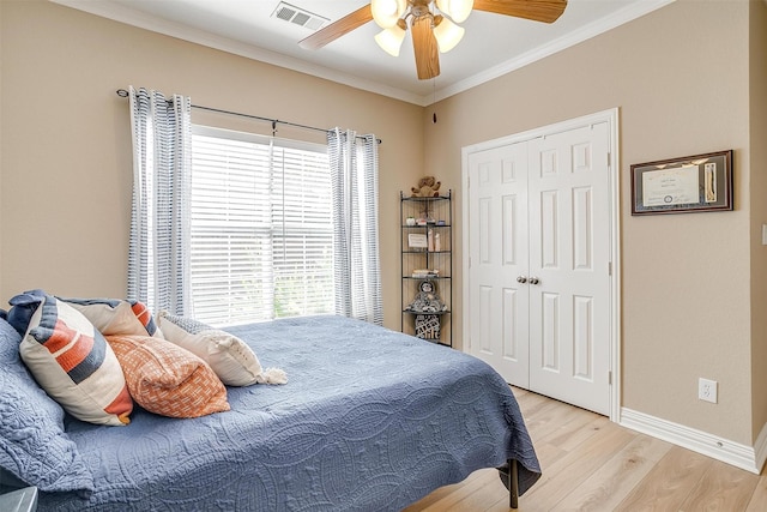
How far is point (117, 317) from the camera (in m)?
1.488
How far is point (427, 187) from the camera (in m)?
4.035
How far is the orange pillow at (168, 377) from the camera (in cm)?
123.7
